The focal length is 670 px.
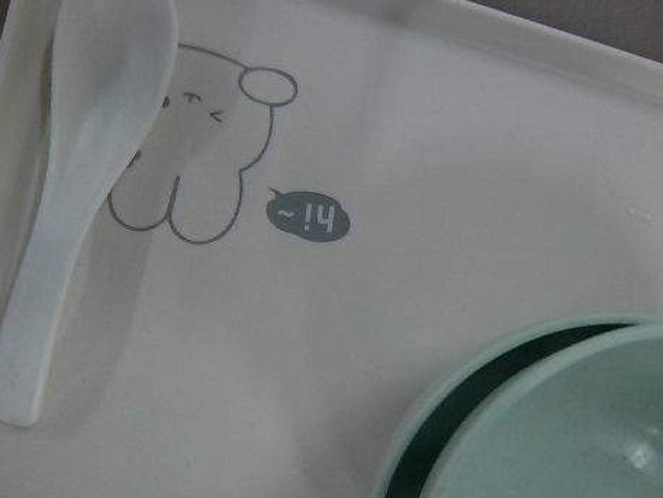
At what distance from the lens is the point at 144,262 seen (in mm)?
224

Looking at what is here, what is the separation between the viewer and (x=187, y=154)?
8.80 inches

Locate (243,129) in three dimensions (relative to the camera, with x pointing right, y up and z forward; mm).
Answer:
(-29, 39, 224)

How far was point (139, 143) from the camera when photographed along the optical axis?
211 mm

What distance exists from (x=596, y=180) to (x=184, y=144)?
0.464ft

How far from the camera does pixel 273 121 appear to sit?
0.225 m

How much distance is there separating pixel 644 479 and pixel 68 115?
0.208 m

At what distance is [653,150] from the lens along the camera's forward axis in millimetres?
234

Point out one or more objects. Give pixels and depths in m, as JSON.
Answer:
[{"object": "white spoon", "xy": [84, 198], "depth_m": 0.209}, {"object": "small rabbit drawing", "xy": [193, 147], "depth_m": 0.223}]

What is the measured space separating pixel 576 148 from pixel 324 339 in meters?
0.109

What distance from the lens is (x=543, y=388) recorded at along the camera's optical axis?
0.610 ft

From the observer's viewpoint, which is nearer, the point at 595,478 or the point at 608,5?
the point at 595,478

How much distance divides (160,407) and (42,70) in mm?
114

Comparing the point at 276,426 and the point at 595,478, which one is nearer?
the point at 595,478

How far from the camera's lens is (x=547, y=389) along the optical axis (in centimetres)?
18.7

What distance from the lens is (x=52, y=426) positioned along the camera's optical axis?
0.223 m

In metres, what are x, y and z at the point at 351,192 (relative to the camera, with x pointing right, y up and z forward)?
(0.007, 0.019, 0.228)

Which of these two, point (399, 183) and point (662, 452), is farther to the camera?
point (399, 183)
